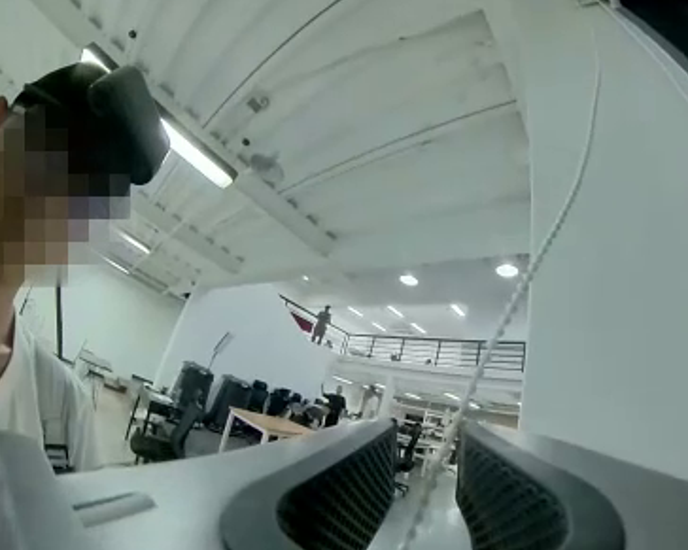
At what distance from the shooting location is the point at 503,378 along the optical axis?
3.566 meters

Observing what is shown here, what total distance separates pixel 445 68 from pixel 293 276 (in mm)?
2316

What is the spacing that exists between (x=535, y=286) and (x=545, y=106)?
267mm

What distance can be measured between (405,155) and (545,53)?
1.154 meters

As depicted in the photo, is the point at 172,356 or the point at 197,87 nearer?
the point at 197,87

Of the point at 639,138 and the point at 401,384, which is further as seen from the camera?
the point at 401,384

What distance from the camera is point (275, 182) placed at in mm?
2099

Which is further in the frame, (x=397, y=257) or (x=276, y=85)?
(x=397, y=257)

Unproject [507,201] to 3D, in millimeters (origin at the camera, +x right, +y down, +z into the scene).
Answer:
(896, -433, 1403)

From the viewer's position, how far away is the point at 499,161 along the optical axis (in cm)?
122.5

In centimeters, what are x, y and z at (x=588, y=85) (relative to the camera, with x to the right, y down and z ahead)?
(29.3, -25.6, 24.1)

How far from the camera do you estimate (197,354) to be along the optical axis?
13.814 feet

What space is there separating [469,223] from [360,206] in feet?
2.530

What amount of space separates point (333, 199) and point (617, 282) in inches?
78.42

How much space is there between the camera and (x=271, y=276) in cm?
315.5

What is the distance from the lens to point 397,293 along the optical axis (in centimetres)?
394.3

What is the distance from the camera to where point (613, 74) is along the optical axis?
220mm

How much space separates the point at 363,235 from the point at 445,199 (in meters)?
0.786

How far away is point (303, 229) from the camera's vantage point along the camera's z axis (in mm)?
2343

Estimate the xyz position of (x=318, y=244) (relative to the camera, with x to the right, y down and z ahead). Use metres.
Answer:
(-0.214, -0.249, 2.434)

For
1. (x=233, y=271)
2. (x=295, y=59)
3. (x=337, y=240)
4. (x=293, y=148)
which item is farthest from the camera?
(x=233, y=271)

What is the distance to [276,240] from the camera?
287.3cm

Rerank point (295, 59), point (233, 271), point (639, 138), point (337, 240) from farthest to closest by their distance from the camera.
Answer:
point (233, 271)
point (337, 240)
point (295, 59)
point (639, 138)
